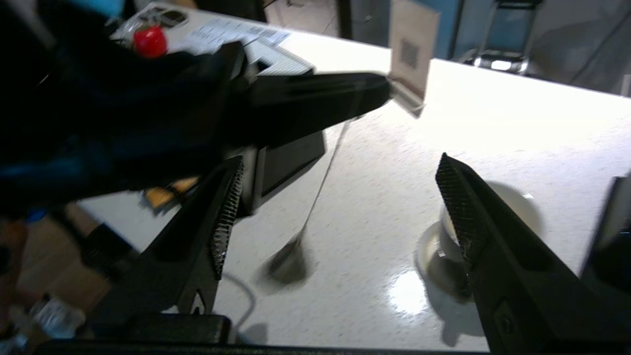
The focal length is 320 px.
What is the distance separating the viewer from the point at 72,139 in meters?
0.149

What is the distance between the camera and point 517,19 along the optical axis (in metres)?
1.225

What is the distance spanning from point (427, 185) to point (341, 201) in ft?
0.408

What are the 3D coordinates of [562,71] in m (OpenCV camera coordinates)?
(1.180, -0.511, 1.474)

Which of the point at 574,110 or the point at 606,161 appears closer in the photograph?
the point at 606,161

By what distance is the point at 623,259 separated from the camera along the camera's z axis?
0.999 feet

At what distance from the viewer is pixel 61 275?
4.795 ft

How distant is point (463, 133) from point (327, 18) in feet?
3.620

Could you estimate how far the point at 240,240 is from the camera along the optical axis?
0.445 meters

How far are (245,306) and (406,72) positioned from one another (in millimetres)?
452

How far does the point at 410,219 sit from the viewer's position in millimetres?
421

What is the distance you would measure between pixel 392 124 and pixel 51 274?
1.748 m

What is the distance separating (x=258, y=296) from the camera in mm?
389

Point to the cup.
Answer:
(519, 205)

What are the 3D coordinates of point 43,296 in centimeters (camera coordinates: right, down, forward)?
(-113.8, 49.3, 131.3)

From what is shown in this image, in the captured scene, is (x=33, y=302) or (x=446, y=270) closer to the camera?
(x=446, y=270)

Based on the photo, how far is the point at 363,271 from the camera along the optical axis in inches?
15.25

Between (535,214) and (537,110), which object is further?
(537,110)
